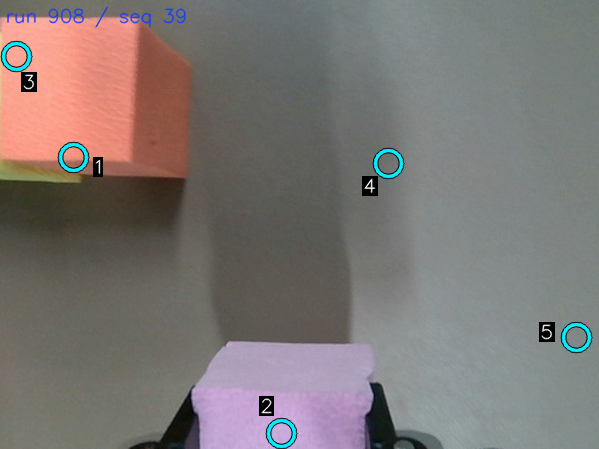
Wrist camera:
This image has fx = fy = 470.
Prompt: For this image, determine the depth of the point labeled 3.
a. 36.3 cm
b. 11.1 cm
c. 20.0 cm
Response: c

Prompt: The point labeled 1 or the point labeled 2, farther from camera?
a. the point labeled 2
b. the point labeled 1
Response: b

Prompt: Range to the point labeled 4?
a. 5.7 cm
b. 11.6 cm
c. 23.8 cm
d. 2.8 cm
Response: c

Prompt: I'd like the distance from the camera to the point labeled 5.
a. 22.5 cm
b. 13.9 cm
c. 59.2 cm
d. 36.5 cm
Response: a

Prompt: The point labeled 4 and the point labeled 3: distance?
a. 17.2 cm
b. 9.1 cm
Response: a

